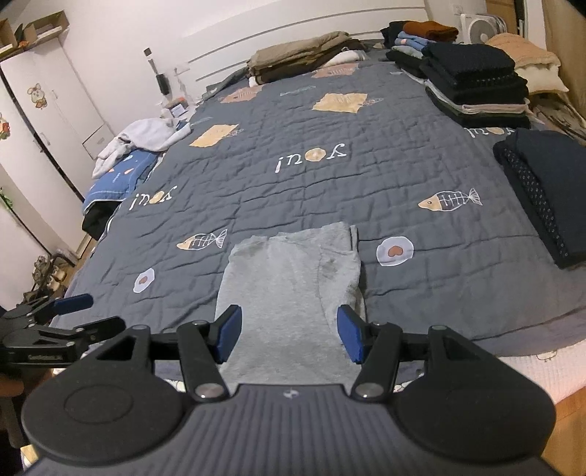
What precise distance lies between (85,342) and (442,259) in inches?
19.23

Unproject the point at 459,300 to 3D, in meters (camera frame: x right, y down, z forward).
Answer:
(0.260, 0.085, 0.352)

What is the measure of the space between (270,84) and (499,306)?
154.5cm

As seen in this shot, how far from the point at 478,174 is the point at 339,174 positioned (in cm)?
34.3

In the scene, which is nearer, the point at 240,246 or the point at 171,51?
the point at 240,246

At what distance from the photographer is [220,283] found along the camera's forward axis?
524 millimetres

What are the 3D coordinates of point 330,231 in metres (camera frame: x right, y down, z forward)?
(0.073, -0.025, 0.489)

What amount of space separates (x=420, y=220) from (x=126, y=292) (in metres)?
0.692

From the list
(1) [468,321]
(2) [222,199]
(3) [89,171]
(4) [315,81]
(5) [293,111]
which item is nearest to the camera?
(1) [468,321]

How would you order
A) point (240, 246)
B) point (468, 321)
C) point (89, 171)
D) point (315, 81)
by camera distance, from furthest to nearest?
point (89, 171)
point (315, 81)
point (240, 246)
point (468, 321)

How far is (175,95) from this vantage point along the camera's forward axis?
1.902 meters

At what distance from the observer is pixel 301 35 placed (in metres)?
1.431

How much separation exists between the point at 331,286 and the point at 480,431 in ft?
1.207

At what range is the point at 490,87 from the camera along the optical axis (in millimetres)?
505

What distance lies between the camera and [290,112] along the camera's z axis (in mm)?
1004

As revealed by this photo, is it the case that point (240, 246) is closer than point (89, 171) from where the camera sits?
Yes

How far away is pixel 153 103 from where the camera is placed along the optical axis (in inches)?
76.50

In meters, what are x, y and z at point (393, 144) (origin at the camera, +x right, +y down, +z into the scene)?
(0.278, -0.269, 0.655)

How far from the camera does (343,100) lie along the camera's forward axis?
3.123 ft

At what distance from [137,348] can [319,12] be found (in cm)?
200.5

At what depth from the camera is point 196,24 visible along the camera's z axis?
142.1cm

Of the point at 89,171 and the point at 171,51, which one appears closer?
the point at 171,51

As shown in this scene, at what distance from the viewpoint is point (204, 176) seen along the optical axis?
83.3 cm
